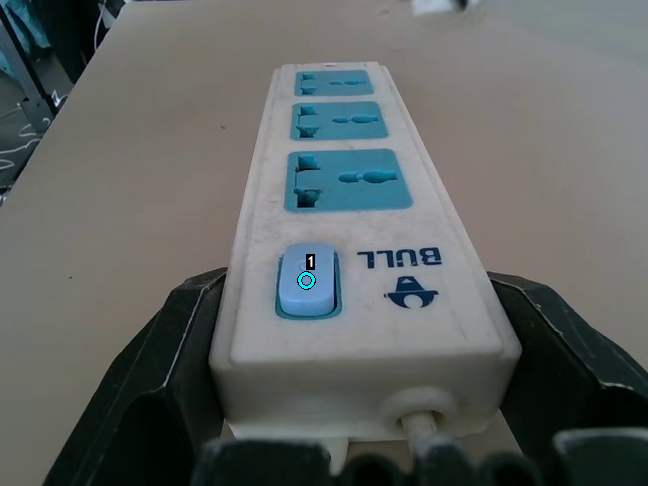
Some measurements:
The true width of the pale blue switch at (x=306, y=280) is 11 millimeters.
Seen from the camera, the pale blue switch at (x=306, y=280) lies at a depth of 76 millimeters.
